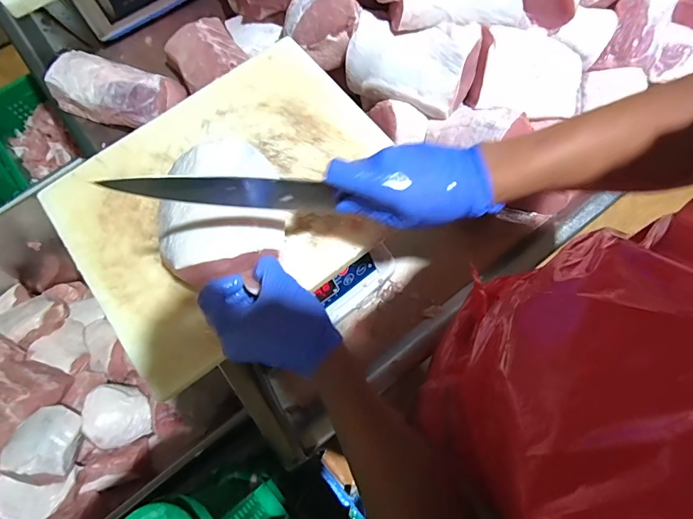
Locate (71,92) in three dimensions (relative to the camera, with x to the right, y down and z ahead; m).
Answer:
(-0.466, -0.283, 0.686)

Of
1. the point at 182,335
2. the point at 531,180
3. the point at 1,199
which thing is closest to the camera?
the point at 531,180

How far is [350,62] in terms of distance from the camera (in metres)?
0.614

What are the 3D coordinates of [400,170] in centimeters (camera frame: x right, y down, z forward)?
(4.6, -7.5, 34.1)

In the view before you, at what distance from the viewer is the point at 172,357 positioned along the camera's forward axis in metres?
0.419

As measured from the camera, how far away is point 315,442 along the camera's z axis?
20.91 inches

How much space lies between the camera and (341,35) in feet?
1.961

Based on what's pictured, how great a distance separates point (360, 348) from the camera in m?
0.587

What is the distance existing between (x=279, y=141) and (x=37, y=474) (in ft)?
2.615

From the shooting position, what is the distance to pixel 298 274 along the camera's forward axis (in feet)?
1.454

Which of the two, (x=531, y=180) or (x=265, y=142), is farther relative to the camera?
(x=265, y=142)

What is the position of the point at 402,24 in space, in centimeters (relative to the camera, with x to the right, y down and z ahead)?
(7.8, -32.8, 56.4)

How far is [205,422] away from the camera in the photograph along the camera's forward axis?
950 mm

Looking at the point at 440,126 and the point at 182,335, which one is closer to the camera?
the point at 182,335

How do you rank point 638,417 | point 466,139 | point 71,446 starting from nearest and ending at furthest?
point 638,417 → point 466,139 → point 71,446

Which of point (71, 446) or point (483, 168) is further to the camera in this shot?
point (71, 446)

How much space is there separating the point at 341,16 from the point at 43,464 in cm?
95.3

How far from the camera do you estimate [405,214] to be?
35.1 centimetres

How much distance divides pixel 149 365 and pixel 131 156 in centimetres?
26.5

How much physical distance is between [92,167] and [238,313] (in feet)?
1.012

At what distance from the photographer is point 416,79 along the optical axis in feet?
1.896

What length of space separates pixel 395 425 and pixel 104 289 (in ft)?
1.124

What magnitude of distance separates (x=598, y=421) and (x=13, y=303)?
49.26 inches
